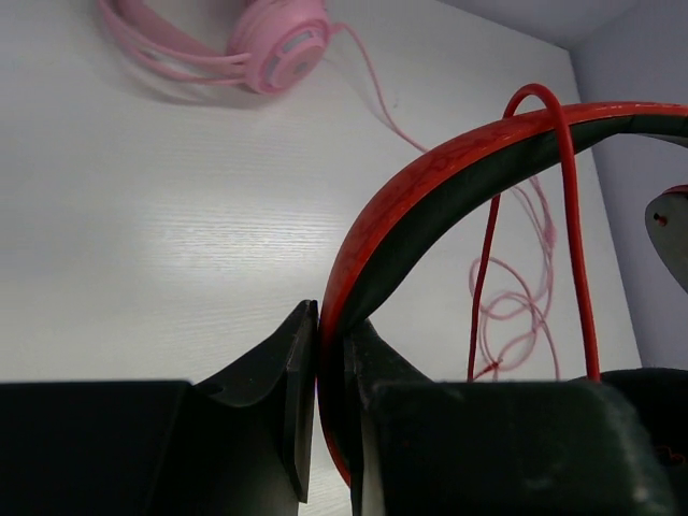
Query: Locate any headband and estimate the distance from the camera (centimeters).
Result: (430, 183), 10.5 cm
